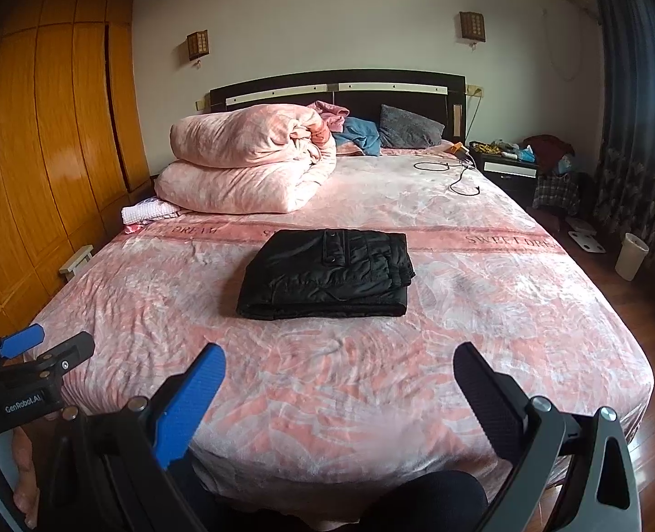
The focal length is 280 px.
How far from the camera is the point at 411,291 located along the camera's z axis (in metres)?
0.546

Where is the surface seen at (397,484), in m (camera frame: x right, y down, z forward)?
(0.095, 0.308, 0.295)

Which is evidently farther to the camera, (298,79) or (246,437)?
(298,79)

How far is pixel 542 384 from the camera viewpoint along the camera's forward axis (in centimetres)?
31.9

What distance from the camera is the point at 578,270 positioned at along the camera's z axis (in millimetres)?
565

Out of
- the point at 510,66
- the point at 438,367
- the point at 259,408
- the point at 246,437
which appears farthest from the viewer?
the point at 510,66

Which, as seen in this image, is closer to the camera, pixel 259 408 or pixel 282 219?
pixel 259 408

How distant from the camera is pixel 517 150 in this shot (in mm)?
1602

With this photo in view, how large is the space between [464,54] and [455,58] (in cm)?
8.4

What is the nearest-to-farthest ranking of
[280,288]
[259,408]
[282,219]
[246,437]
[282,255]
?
[246,437]
[259,408]
[280,288]
[282,255]
[282,219]

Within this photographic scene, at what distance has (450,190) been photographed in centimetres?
103.1

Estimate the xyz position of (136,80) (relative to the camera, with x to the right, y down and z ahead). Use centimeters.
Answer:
(-183.1, -174.7, 172.1)

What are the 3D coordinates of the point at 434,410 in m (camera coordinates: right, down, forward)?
(0.144, 0.198, 0.325)

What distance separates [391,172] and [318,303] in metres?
0.974

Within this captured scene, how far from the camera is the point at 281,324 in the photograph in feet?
1.653

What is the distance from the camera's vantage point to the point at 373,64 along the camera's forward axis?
1624mm

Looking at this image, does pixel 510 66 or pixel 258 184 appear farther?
pixel 510 66

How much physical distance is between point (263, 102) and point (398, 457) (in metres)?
2.207

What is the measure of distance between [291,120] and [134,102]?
2224 millimetres

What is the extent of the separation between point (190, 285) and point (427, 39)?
7.109 feet

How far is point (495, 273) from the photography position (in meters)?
0.574

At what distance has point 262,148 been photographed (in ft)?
2.766

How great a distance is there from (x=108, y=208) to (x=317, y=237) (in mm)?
2183
